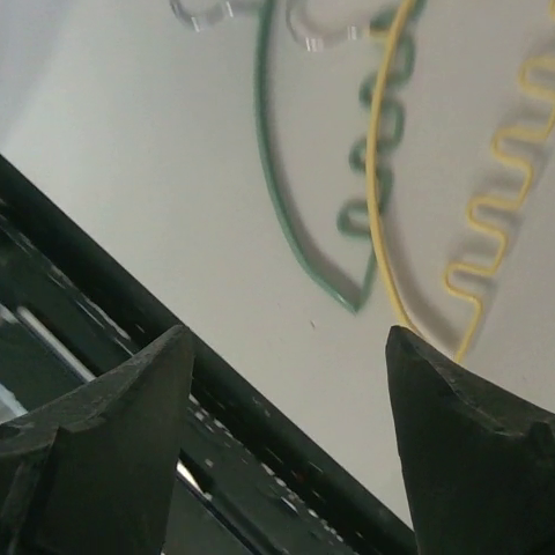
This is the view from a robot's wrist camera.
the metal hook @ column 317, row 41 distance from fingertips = 29.7 cm
